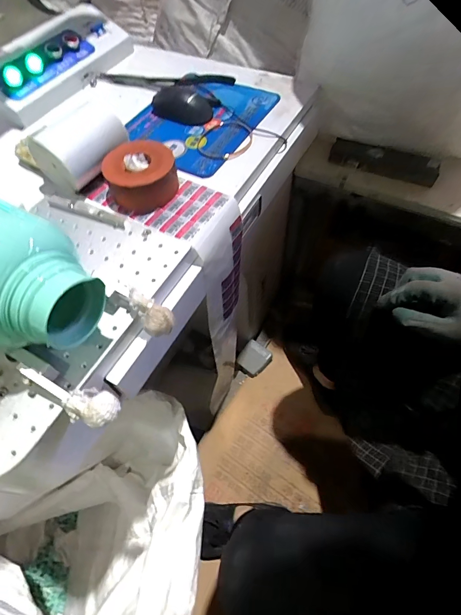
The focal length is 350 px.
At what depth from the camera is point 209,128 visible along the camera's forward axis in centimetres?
59.4

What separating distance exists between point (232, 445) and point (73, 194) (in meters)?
0.648

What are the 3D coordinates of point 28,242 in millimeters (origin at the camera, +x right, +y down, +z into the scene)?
(-179, -58, 309)

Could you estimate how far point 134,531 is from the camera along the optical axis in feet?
2.386

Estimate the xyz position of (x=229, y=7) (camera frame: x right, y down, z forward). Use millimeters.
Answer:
(-2, -866, 1008)

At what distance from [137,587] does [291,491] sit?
0.365 m

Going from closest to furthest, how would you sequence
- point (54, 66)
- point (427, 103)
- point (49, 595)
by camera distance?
point (427, 103) → point (54, 66) → point (49, 595)

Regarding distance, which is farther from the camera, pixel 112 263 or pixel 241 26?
pixel 241 26

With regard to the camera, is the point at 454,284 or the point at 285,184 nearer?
the point at 454,284

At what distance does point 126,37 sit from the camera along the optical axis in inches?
29.31

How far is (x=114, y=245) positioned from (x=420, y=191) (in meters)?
0.599

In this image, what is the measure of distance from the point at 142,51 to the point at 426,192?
2.233ft

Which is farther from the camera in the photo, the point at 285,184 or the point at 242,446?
the point at 242,446

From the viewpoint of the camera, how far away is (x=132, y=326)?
40.0cm

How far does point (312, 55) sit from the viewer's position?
30.29 inches

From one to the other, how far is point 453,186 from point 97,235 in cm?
66.7

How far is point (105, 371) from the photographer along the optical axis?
39.6 cm

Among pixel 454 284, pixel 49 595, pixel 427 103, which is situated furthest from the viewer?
pixel 49 595

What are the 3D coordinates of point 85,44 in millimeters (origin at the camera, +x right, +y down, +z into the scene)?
(-287, -521, 694)

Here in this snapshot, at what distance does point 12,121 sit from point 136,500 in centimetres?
77.3

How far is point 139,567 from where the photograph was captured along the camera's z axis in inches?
24.09

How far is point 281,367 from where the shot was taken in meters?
0.950

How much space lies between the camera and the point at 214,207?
490mm
